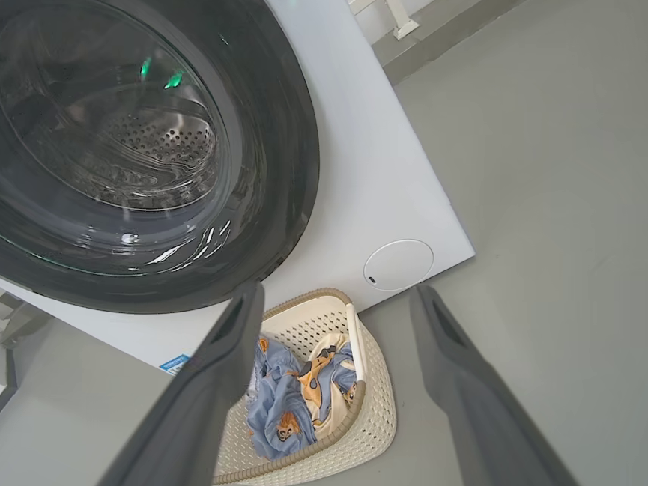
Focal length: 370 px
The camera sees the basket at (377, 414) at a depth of 41.5 centimetres.
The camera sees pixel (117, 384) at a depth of 90.9 centimetres.
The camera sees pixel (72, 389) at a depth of 102.5 centimetres.
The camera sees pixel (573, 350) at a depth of 41.7 centimetres.
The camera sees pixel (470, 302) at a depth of 52.9 centimetres.
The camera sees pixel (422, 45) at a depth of 102.4 centimetres.
